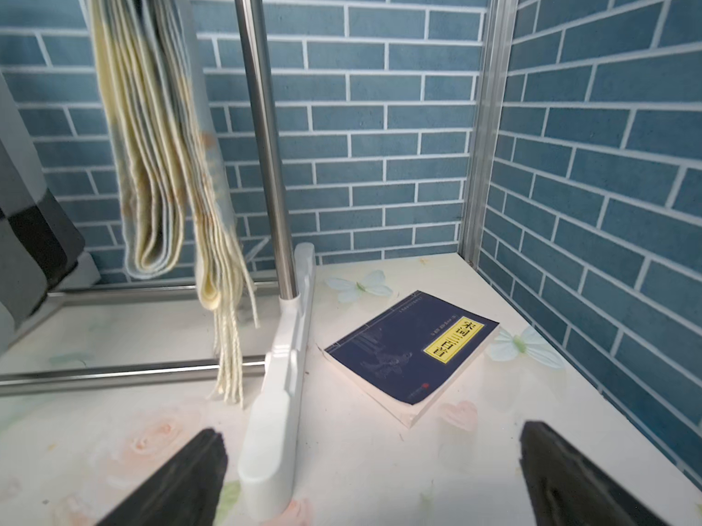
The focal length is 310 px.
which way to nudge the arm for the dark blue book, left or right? Right.
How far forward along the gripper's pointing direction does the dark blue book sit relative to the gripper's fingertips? 22.0 centimeters.
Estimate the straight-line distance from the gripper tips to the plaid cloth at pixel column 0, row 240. 41.3 centimeters.
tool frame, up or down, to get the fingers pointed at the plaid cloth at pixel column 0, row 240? Down.
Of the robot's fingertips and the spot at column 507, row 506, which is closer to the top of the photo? The robot's fingertips.
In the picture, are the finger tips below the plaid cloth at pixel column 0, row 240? Yes.
